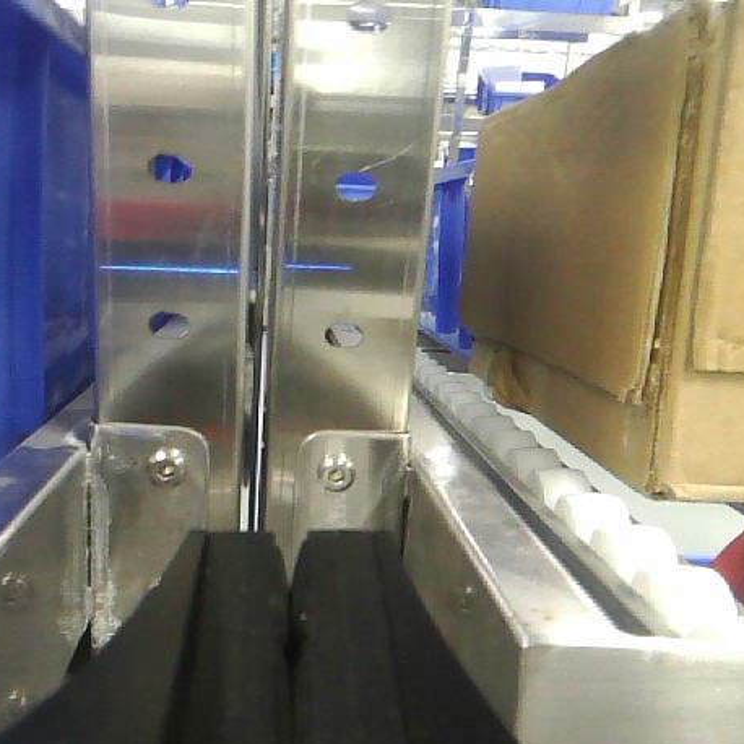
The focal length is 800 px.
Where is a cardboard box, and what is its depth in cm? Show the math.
Pixel: (639, 301)
Edge pixels: (637, 36), (637, 486)
Apparent size = 486 - 36 = 450 px
Real size: about 18.3 cm
Depth = focal length * real size / apparent size = 800 * 18.3 / 450 = 32.5 cm
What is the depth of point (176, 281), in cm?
24.4
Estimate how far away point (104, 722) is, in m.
0.066
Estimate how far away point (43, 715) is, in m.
0.068
